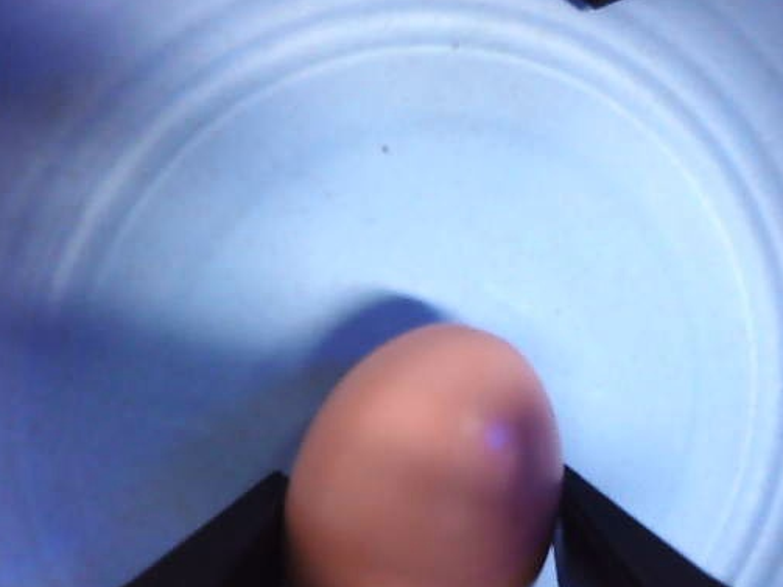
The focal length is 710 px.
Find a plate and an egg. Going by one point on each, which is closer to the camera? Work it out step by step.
Plate: at (214, 165), depth: about 14.4 cm
Egg: at (421, 500), depth: about 9.8 cm
Comparison: 9.8 < 14.4
Answer: egg
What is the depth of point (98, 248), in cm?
13.9
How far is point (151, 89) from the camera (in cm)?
13.2
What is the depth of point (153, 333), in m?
0.14
